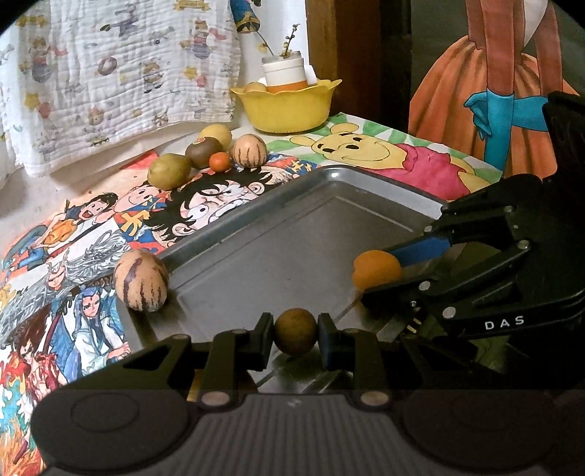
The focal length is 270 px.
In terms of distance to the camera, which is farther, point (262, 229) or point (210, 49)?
point (210, 49)

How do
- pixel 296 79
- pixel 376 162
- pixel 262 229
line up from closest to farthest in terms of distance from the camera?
pixel 262 229
pixel 376 162
pixel 296 79

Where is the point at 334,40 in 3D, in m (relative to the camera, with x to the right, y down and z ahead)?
(0.086, -0.472, 0.459)

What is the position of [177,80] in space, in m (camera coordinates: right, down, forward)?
(-0.217, -0.319, 0.390)

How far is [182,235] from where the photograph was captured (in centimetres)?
28.2

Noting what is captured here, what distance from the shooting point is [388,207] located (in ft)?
0.916

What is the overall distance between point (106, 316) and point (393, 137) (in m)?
0.528

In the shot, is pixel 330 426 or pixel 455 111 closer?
pixel 330 426

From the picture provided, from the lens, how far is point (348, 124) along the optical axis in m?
0.519

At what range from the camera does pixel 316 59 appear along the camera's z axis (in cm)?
51.4

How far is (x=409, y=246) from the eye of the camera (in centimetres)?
18.2

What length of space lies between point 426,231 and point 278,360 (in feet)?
0.445

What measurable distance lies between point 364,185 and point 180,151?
15.28 inches

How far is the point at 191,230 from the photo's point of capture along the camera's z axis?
0.946 feet

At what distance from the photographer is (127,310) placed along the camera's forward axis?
0.627 feet

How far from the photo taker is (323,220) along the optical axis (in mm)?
275

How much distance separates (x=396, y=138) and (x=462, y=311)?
448 millimetres

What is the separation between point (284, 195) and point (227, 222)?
0.075 metres

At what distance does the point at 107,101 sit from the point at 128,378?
47.2cm

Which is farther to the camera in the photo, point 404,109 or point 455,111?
point 404,109

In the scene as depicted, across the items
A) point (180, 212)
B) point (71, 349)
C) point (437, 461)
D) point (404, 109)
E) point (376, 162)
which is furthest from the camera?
point (404, 109)

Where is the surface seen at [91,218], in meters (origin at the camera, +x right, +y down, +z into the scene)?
(-0.323, -0.057, 0.336)

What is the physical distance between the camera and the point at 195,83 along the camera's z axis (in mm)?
414
